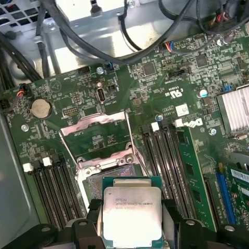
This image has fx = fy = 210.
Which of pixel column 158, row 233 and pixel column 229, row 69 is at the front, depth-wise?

Pixel column 158, row 233.

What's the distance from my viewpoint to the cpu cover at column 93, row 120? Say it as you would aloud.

Twenty-two centimetres.

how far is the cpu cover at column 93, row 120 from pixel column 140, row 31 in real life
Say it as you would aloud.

Eleven centimetres.

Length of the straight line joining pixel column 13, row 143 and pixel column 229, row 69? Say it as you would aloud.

Twenty-five centimetres.

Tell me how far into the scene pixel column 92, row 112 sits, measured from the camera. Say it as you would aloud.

Twenty-two centimetres.

